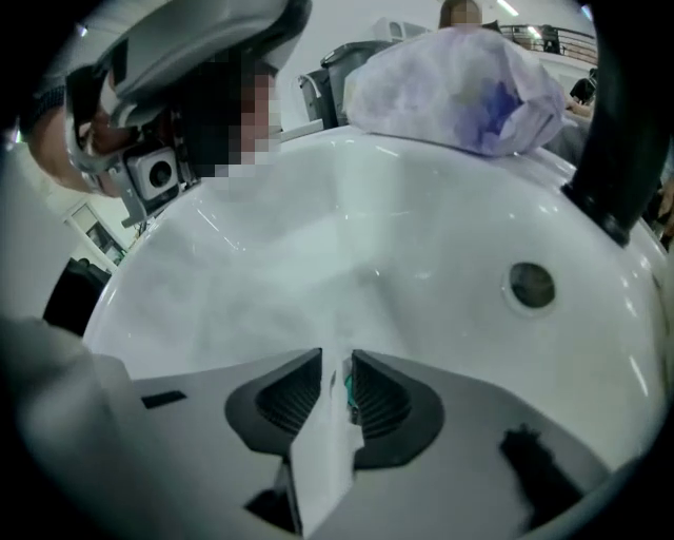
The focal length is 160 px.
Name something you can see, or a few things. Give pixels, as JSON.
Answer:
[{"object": "toothbrush", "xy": [322, 448]}]

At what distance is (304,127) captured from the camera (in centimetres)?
60.0
